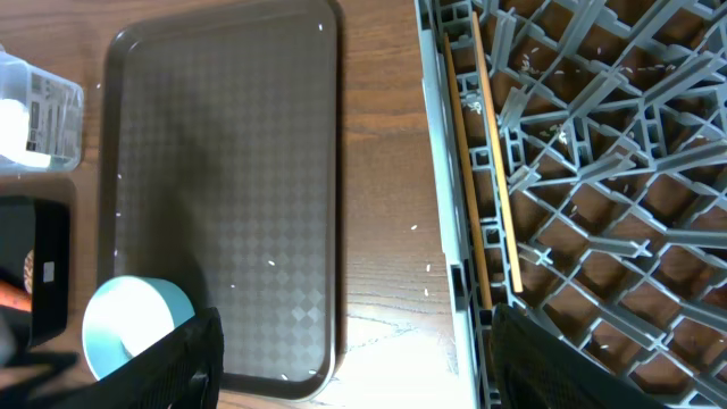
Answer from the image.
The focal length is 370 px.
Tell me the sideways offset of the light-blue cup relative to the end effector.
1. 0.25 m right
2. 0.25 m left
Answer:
2
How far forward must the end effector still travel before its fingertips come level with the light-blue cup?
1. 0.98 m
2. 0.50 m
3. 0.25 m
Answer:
3
